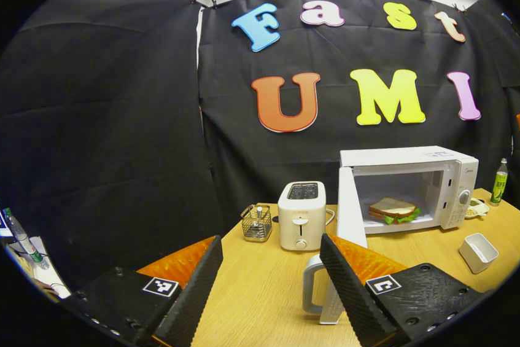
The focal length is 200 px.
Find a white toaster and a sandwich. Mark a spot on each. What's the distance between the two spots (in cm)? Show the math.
White toaster: pixel (301, 214), depth ≈ 42.0 cm
Sandwich: pixel (392, 210), depth ≈ 44.9 cm
Gap in the image plane ≈ 26.3 cm
Depth gap = 44.9 - 42.0 = 2.9 cm
Straight-line distance = √(gap in the image plane² + depth gap²) = √(26.3² + 2.9²) = 26.5 cm
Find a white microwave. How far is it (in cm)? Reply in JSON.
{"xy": [406, 161], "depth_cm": 39.0}
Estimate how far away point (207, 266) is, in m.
0.100
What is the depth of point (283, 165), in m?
0.826
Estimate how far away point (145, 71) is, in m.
0.566
